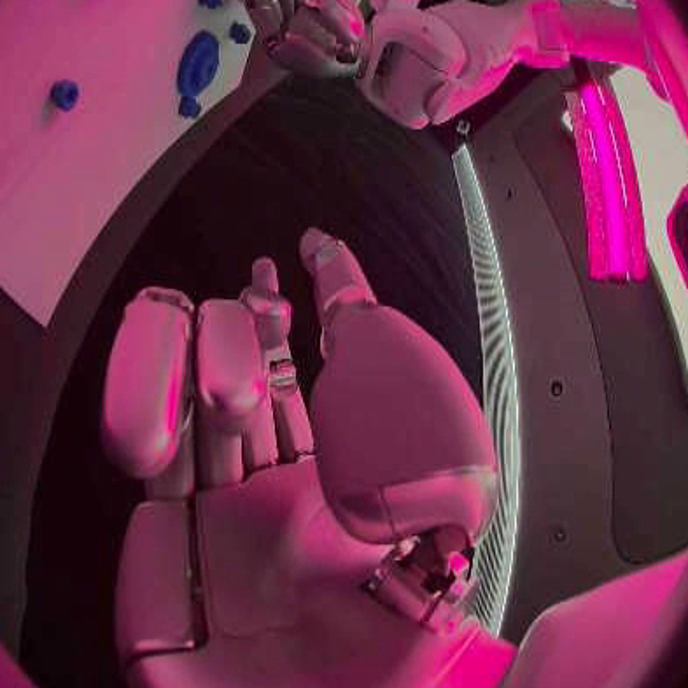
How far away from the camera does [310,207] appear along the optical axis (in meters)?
0.829

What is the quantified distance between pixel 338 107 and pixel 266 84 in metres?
1.057

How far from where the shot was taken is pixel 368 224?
99.8 centimetres

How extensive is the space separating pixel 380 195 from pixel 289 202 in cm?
56.0

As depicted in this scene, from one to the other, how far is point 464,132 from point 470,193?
87.3 centimetres

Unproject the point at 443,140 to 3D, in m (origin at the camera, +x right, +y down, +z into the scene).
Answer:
(1.251, -1.890, 2.286)

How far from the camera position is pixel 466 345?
1.247 m

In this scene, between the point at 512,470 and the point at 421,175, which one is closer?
the point at 512,470

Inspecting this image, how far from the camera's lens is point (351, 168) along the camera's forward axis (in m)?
1.041

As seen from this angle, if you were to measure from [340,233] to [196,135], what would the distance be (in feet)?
2.204

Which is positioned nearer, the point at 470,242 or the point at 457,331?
the point at 457,331

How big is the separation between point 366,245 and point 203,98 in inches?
31.81

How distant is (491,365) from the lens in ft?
4.188

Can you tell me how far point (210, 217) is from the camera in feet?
1.912

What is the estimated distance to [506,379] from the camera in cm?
127.9

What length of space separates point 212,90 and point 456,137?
303.1cm

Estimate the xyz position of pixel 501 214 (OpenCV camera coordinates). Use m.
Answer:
(1.348, -0.829, 1.638)

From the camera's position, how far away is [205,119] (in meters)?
0.252

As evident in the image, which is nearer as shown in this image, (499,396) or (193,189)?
(193,189)

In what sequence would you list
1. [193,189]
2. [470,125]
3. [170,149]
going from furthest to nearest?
[470,125] → [193,189] → [170,149]

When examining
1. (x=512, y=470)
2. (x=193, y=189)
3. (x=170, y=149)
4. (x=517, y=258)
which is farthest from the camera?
(x=517, y=258)

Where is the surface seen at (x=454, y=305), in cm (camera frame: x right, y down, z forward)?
(63.1, -16.6, 127.1)

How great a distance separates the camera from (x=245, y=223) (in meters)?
0.657
